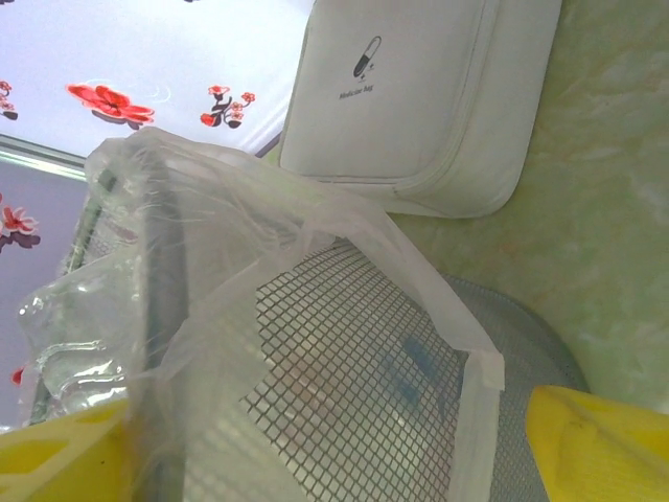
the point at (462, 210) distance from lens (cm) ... 33.9
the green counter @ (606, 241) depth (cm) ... 27.3
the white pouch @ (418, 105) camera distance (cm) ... 30.9
